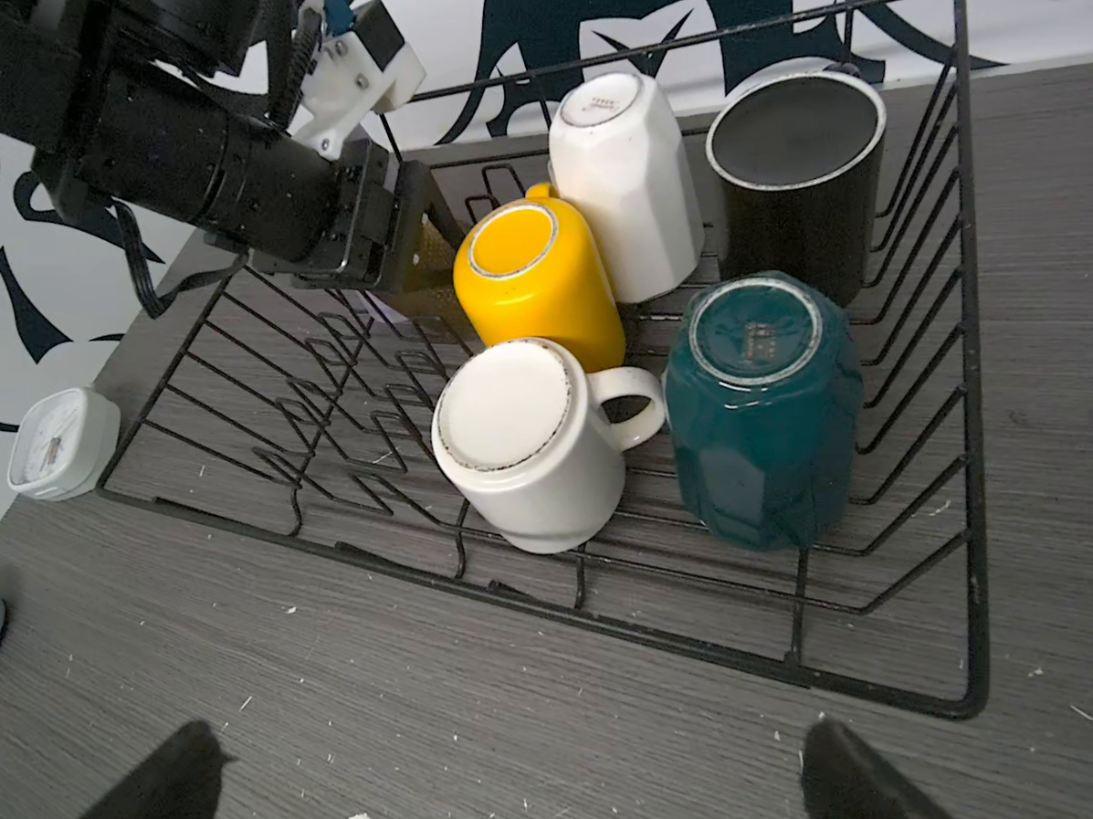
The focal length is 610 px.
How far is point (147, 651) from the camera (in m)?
0.450
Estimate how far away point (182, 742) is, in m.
0.087
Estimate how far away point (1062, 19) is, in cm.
42.1
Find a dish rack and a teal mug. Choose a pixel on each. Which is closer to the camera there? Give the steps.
Dish rack: pixel (355, 488), depth ~ 45.1 cm
Teal mug: pixel (763, 381), depth ~ 21.9 cm
Comparison: 21.9 < 45.1
Closer: teal mug
